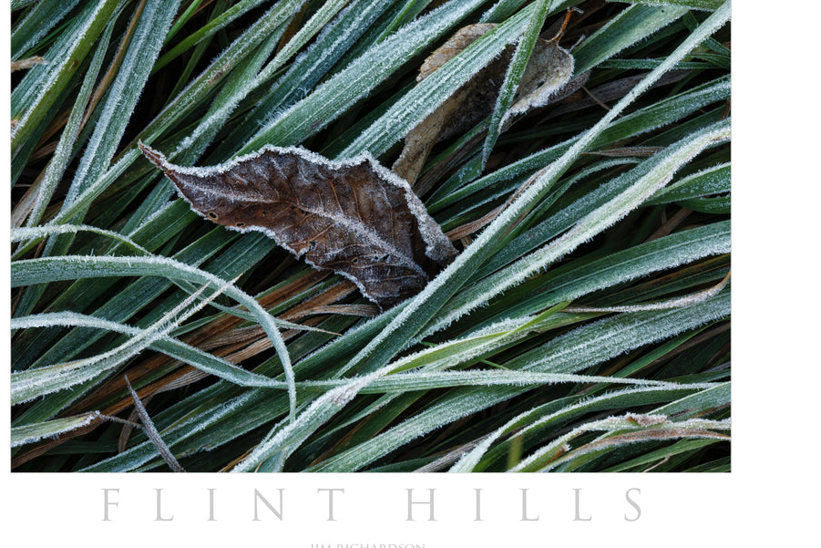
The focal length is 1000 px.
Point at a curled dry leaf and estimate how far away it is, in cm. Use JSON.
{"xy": [323, 215], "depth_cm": 22.4}
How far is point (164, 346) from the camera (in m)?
0.227
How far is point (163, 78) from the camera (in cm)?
23.2
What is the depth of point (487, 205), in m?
0.233
